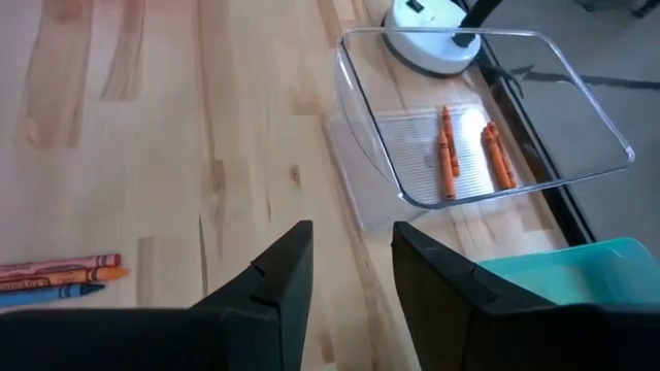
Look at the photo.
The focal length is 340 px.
Operator: If the end effector travels 220 millimetres straight along where it's pointed, does it stop short of the orange crayon at <80, 276>?
Robot: No.
Operator: how far in front of the tool tip is the red crayon at <101, 261>, along the approach
(Unit: millimetres) No need to be exact.
Robot: 99
Operator: Are the gripper fingertips closer than 120 millimetres to the blue crayon at <42, 295>?
Robot: No.
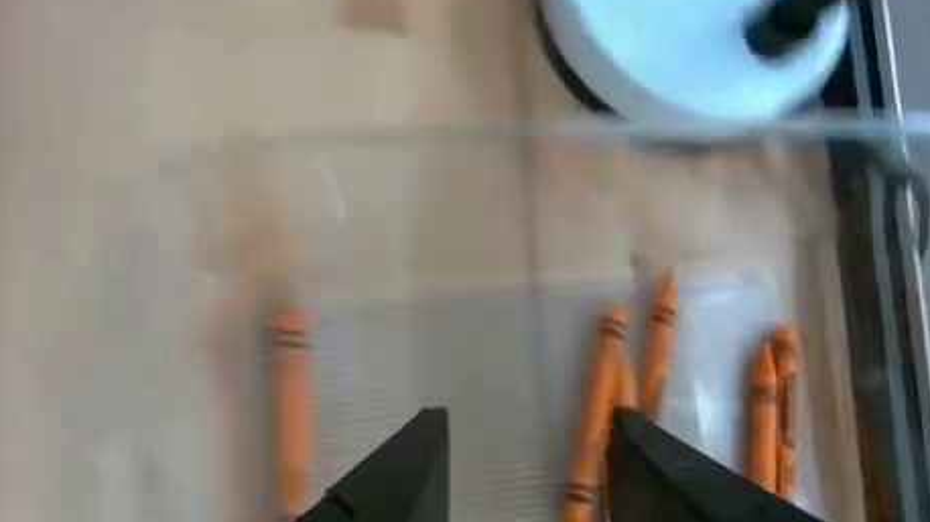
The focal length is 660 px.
Operator: If the end effector travels 70 millimetres straight along where it's pointed, does it stop short of the orange crayon at <612, 328>?
Robot: Yes.
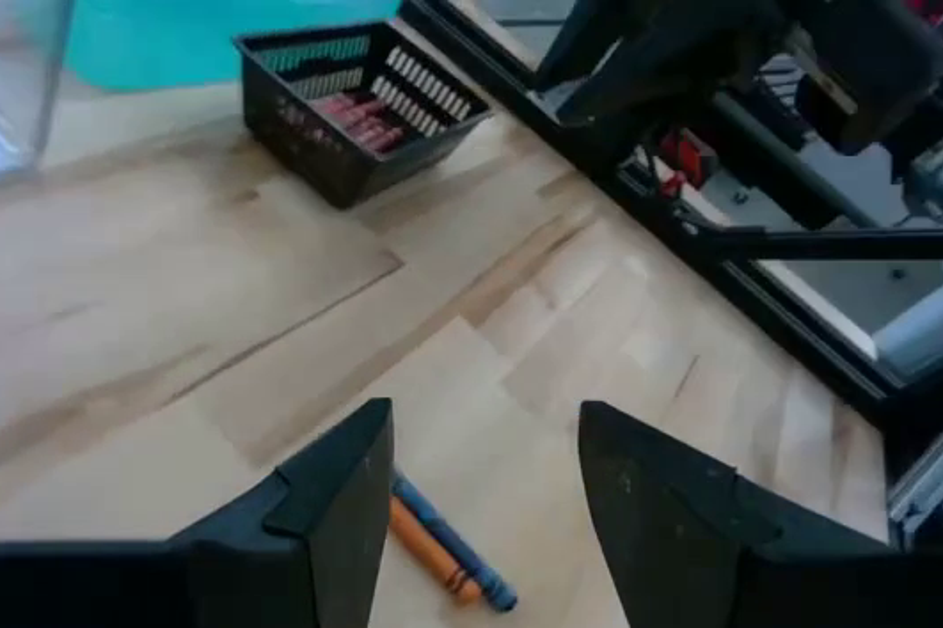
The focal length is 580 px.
Operator: If the end effector travels 800 millimetres straight along where it's pointed, does it stop short of the black basket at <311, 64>?
Robot: No.
